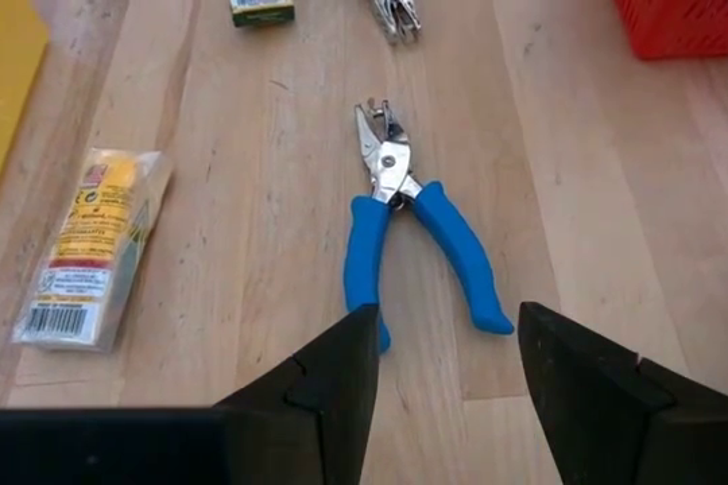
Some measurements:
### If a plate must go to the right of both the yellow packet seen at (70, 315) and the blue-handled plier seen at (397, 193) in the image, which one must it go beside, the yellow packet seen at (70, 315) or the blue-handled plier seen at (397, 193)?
the blue-handled plier

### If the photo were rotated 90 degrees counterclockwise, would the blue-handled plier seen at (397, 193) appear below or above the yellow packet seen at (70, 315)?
above

